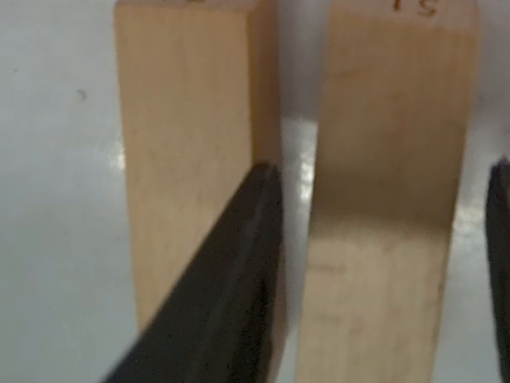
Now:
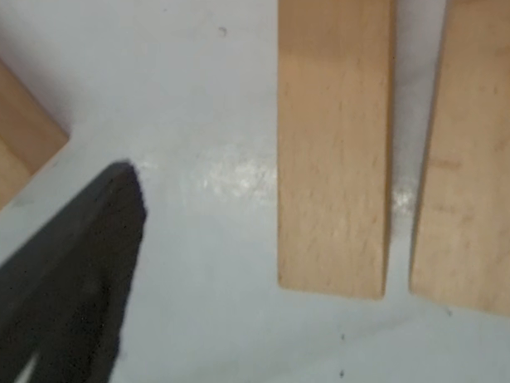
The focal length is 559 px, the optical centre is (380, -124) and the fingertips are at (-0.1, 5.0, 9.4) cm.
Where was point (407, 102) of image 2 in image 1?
[297, 179]
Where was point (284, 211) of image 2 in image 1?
[140, 316]
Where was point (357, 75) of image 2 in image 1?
[215, 162]
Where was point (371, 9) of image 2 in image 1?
[227, 83]
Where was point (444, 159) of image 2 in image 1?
[324, 263]
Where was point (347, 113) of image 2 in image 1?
[207, 206]
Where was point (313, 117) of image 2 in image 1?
[167, 210]
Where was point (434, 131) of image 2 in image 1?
[313, 226]
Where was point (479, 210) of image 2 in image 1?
[369, 322]
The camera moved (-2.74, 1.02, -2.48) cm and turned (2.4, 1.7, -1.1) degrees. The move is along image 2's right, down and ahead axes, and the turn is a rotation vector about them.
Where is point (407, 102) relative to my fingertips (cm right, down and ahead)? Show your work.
Same point in image 1: (297, 179)
Lens distortion: small
Corrected for the turn = (297, 179) rotated by (-2.4, -1.7, 1.1) degrees = (272, 210)
Parallax in x = 272 - 407 = -135 px
Pixels from centre = 272 - 380 = -108 px
Depth = (focal length * move right - pixels from centre * move ahead) / parallax = (559 * (-2.74) - (-108) * (-2.48)) / (-135) = (-1531.66 - 267.84) / (-135) = -1799.5 / (-135) = 13.3 cm
Right of the camera ≈ 0.6 cm
Down from the camera ≈ 5.0 cm
From the fingertips = (right, down, depth) - fingertips = (0.6, 5.0, 13.3) - (-0.1, 5.0, 9.4) = (0.7, 0.0, 3.9) cm
Between the fingers? no
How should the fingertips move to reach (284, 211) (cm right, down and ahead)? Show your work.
Same point in image 1: (140, 316)
Lens distortion: small
Corrected for the turn = (140, 316) rotated by (-2.4, -1.7, 1.1) degrees = (102, 357)
Parallax in x = 102 - 284 = -182 px
Pixels from centre = 102 - 380 = -278 px
Depth = (focal length * move right - pixels from centre * move ahead) / parallax = (559 * (-2.74) - (-278) * (-2.48)) / (-182) = (-1531.66 - 689.44) / (-182) = -2221.1 / (-182) = 12.2 cm
Right of the camera ≈ -2.1 cm
Down from the camera ≈ 6.8 cm
From the fingertips = (right, down, depth) - fingertips = (-2.1, 6.8, 12.2) - (-0.1, 5.0, 9.4) = (-2.0, 1.8, 2.8) cm
Between the fingers? no
